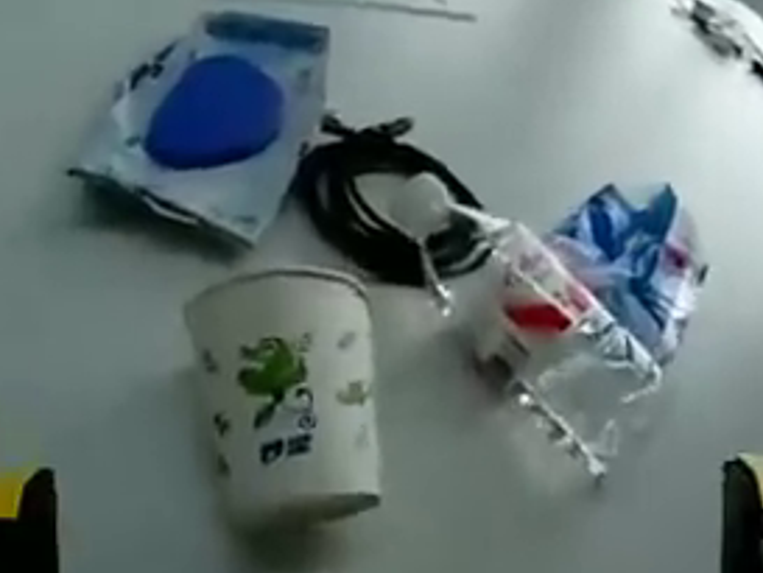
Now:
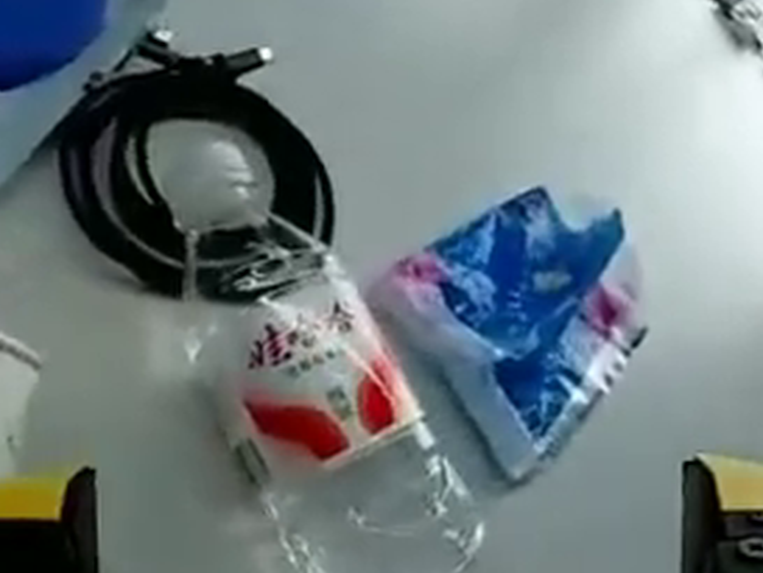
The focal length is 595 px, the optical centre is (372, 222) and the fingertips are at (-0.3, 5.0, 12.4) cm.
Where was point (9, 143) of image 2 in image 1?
[258, 199]
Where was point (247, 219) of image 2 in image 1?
[454, 220]
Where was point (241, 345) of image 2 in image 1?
[492, 281]
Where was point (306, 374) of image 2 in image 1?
[538, 284]
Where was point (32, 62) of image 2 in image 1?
[246, 142]
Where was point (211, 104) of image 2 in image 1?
[388, 162]
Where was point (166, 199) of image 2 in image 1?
[388, 221]
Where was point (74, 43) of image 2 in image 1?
[271, 126]
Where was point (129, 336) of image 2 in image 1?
[391, 311]
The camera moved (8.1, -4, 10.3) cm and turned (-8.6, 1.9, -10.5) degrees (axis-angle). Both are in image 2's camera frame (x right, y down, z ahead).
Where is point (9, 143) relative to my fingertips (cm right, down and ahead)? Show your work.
In image 1: (258, 199)
Lens distortion: too large to triangulate
Depth ~ 20.1 cm
Right of the camera ~ -14.3 cm
Down from the camera ~ -3.1 cm
Offset = (right, down, depth) - fingertips = (-14.3, -3.1, 20.1) - (-0.3, 5.0, 12.4) = (-14.0, -8.1, 7.7) cm
If I closed now, would that point be between the fingertips? no
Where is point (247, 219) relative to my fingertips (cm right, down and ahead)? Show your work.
In image 1: (454, 220)
Lens distortion: small
With the camera's turn undone = (454, 220) rotated by (8.6, -1.9, 10.5) degrees = (442, 144)
Parallax in x = 442 - 247 = 195 px
Pixels from centre = 442 - 372 = 70 px
Depth = (focal length * move right - pixels from centre * move ahead) / parallax = (595 * 8.1 - 70 * 10.3) / 195 = (4819.5 - 721) / 195 = 4098.5 / 195 = 21.0 cm
Right of the camera = (x - centre x) * depth / focal length = (247 - 372) * 21.0 / 595 = -4.4 cm
Down from the camera = (y - centre y) * depth / focal length = (219 - 222) * 21.0 / 595 = -0.1 cm
Offset = (right, down, depth) - fingertips = (-4.4, -0.1, 21.0) - (-0.3, 5.0, 12.4) = (-4.1, -5.1, 8.6) cm
If I closed now, would that point be between the fingertips? no
